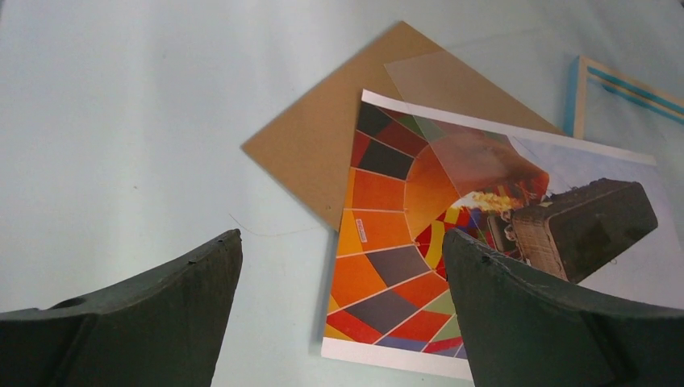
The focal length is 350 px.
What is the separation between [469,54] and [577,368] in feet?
1.682

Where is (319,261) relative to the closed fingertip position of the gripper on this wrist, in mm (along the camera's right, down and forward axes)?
(-23, 47, 188)

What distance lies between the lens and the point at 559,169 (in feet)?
1.382

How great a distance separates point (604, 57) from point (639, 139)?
0.154 metres

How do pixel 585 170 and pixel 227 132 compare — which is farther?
pixel 585 170

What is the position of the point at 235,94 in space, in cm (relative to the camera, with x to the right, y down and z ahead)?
(-12.4, -11.3, 39.4)

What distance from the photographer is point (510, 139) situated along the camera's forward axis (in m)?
0.438

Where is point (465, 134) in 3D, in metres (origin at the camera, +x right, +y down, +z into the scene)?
(0.151, -0.075, 0.435)

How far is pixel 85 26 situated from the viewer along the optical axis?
39.2 centimetres

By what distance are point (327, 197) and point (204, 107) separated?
0.168m

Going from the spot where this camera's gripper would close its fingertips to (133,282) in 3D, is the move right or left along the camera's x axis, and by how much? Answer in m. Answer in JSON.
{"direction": "left", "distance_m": 0.053}

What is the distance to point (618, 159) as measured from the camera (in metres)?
0.441

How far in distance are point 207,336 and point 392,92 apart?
0.388 metres

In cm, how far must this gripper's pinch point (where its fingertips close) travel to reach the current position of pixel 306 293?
19.2

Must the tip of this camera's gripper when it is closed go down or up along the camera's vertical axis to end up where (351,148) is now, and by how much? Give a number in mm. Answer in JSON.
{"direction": "up", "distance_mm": 70}

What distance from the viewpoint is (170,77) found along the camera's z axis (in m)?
0.387

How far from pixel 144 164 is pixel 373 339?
0.278 m

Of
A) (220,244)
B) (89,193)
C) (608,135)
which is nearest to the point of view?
(220,244)

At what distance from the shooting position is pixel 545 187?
1.338ft

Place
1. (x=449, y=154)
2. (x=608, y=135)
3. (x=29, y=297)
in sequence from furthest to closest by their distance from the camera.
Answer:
(x=608, y=135) → (x=449, y=154) → (x=29, y=297)

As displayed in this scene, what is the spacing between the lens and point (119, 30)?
0.399 meters

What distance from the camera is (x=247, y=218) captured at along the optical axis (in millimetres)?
341

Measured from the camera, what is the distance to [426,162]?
15.88 inches

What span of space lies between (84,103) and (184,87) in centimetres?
9.8

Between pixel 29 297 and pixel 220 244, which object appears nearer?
pixel 220 244

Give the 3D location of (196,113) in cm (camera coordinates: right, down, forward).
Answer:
(-16.1, -8.8, 37.5)

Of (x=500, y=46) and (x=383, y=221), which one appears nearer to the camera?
(x=383, y=221)
